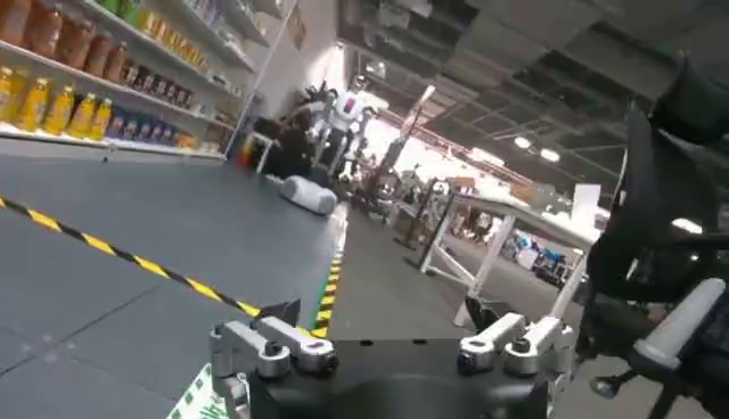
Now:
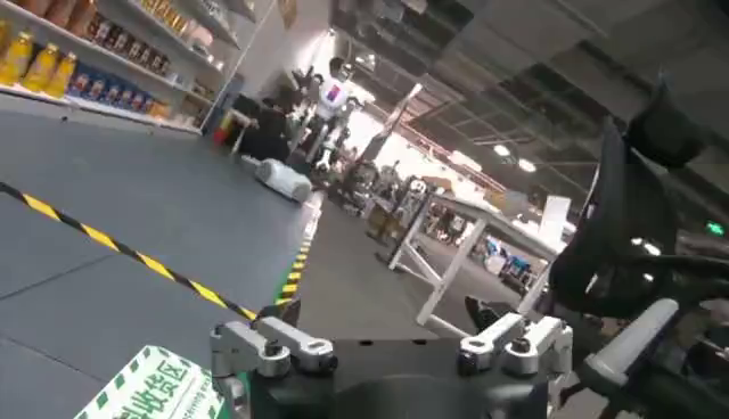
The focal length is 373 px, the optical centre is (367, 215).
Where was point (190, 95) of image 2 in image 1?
[213, 123]
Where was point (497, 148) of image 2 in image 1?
[517, 141]
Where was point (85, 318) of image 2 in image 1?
[151, 342]
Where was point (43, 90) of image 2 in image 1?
[86, 136]
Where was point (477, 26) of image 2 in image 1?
[484, 21]
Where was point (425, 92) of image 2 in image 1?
[438, 93]
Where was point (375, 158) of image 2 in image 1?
[395, 164]
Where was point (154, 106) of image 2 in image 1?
[182, 138]
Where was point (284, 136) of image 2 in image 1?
[305, 152]
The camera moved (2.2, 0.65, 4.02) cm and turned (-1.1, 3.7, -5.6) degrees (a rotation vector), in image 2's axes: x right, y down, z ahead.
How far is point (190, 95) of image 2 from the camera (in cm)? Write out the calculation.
In image 1: (213, 123)
Lens distortion: small
With the camera's turn undone = (213, 123) rotated by (1.1, -3.7, 5.6) degrees = (194, 96)
Parallax in x = 194 - 190 = 4 px, too small to triangulate
Estimated depth ≈ 412.3 cm
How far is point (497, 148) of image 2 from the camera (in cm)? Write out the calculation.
In image 1: (517, 141)
Lens distortion: small
With the camera's turn undone = (517, 141) rotated by (1.1, -3.7, 5.6) degrees = (497, 149)
Parallax in y = 149 - 148 = 1 px, too small to triangulate
Estimated depth ≈ 689.0 cm
